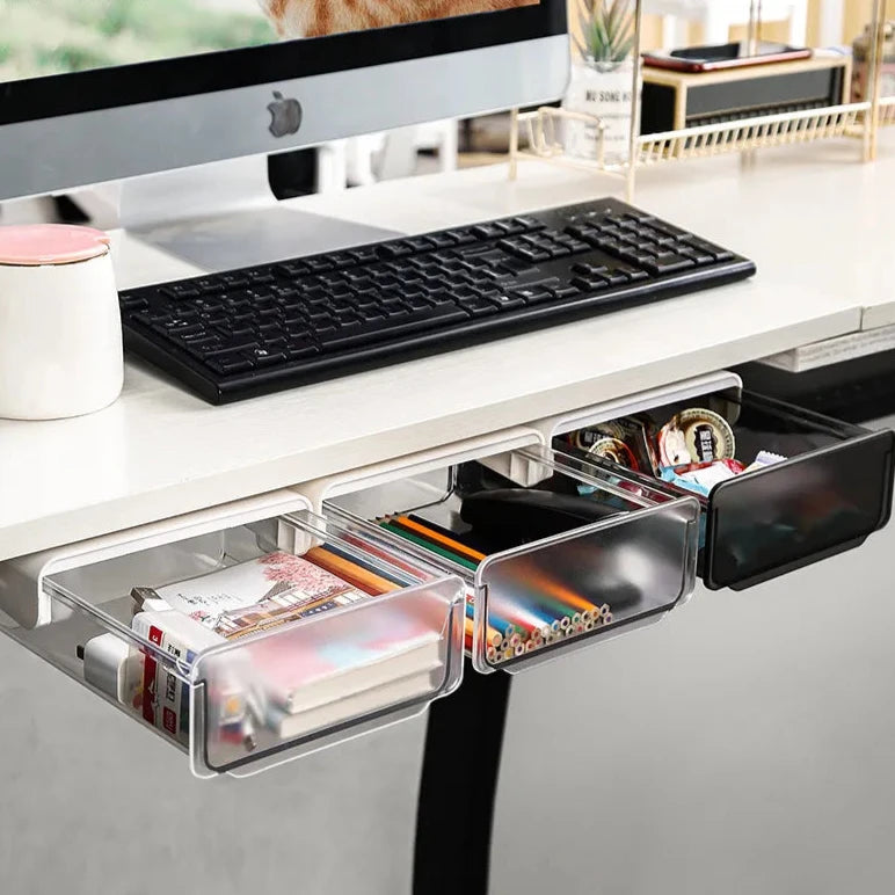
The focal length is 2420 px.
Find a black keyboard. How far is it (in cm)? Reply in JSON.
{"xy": [413, 297], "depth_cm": 151.2}
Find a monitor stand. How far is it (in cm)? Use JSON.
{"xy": [220, 216], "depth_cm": 178.7}
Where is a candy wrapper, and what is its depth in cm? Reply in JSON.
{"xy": [701, 474], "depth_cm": 154.7}
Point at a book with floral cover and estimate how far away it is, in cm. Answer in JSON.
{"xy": [257, 594], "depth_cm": 136.5}
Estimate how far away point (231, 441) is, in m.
1.36
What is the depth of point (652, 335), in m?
1.52
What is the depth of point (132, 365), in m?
1.47
